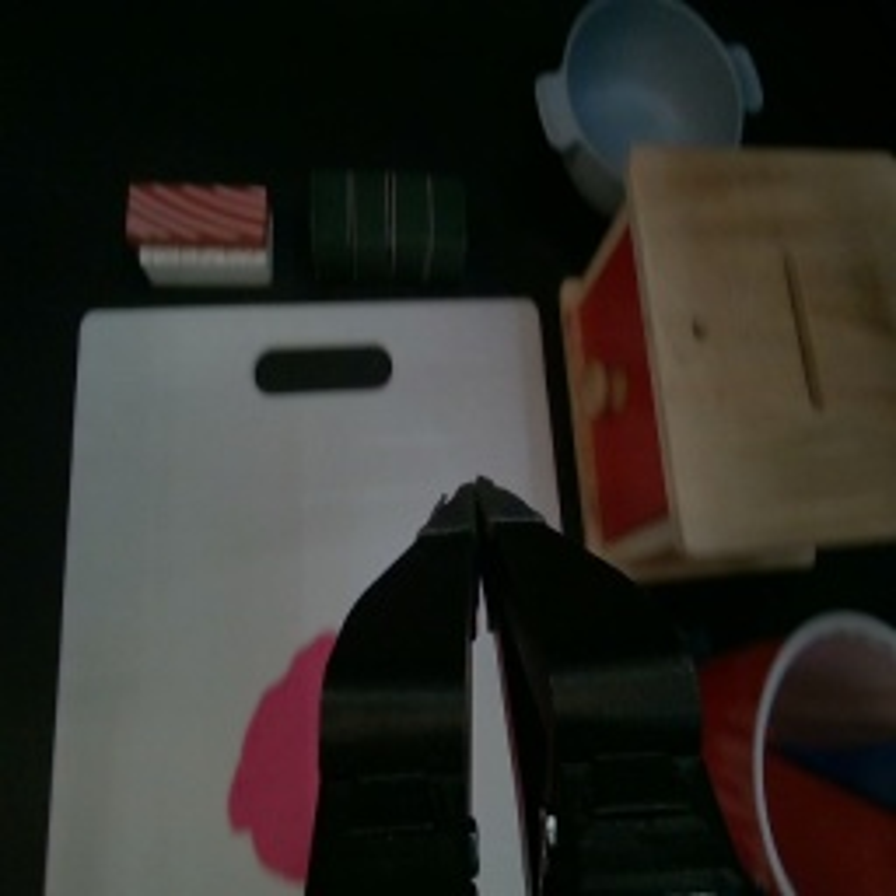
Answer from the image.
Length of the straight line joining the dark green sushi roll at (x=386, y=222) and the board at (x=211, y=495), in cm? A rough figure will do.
approx 17 cm

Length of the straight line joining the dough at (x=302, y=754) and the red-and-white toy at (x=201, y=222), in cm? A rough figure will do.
approx 24 cm

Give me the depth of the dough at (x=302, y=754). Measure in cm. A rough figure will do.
Approximately 30 cm.

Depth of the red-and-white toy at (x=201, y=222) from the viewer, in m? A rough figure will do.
The red-and-white toy at (x=201, y=222) sits about 0.33 m away.

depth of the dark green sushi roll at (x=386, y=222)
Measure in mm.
The depth is 350 mm.

